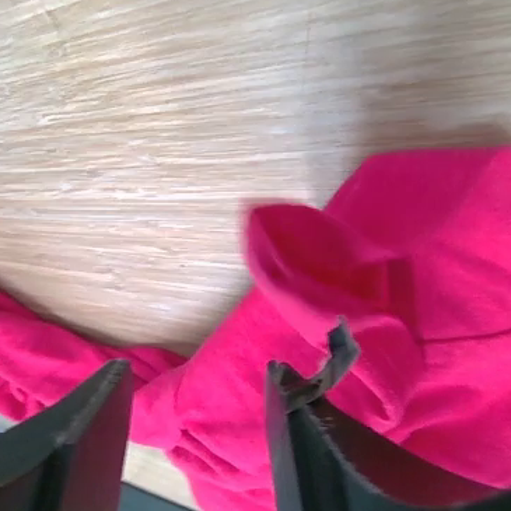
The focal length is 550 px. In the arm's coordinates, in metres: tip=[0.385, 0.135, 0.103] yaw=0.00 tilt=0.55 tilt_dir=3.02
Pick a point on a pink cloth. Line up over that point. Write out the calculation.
Pink cloth: at (501, 367)
Spot straight below the gripper: (271, 273)
Offset right in the picture: about 0.078 m
Offset up in the picture: about -0.039 m
Picture right, in the arm's axes = (cos(yaw), sin(yaw)) = (cos(0.00), sin(0.00)) = (1.000, 0.000)
Picture up, in the arm's axes = (-sin(yaw), cos(yaw)) = (0.000, 1.000)
Move = offset right * picture right + offset up * picture up = 0.078 * (1.000, 0.000) + (-0.039) * (0.000, 1.000) = (0.078, -0.039) m
Goal = tip + move = (0.385, 0.135) + (0.078, -0.039) = (0.463, 0.096) m
Distance to move = sqrt(0.078^2 + (-0.039)^2) = 0.087 m
Lined up to begin with (within 0.02 m)? 0.087 >= 0.02, so no
